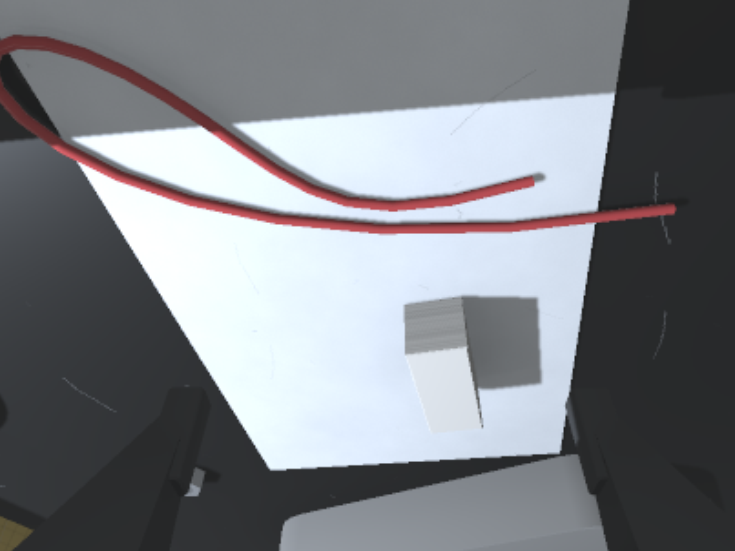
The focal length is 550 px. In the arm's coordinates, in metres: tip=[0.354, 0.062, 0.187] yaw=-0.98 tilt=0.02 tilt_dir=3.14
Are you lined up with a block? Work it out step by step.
Block: pixel (442, 365)
Spot straight below the gripper: (390, 131)
Offset right in the image ≈ 0.027 m
Offset up in the image ≈ -0.109 m
Image right, in the arm's axes = (cos(yaw), sin(yaw)) = (cos(-0.98), sin(-0.98)) = (0.557, -0.830)
Image up, in the arm's axes = (-sin(yaw), cos(yaw)) = (0.830, 0.557)
Move = offset right × image right + offset up × image up = 0.027 × (0.557, -0.830) + (-0.109) × (0.830, 0.557) = (-0.075, -0.083) m
Goal = tip + move = (0.354, 0.062) + (-0.075, -0.083) = (0.279, -0.021) m
Length of the move = √((-0.075)² + (-0.083)²) = 0.112 m
Lined up (within 0.02 m)? 0.112 ≥ 0.02, so no
